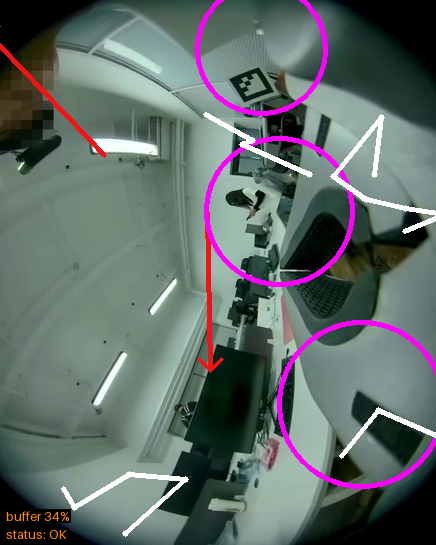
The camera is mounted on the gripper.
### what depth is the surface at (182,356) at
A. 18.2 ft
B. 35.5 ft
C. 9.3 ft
C.

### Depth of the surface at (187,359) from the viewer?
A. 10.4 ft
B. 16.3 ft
A.

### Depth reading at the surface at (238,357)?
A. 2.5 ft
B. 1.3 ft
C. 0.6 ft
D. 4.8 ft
A.

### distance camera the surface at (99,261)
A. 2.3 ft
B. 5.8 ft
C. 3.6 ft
B.

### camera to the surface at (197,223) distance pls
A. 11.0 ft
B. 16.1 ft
A.

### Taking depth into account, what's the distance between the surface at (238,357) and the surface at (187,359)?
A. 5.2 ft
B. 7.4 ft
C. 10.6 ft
C.

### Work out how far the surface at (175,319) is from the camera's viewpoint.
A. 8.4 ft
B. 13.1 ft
B.

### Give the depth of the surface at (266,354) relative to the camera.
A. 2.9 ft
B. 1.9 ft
A.

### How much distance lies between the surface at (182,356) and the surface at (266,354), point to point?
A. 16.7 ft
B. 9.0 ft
B.

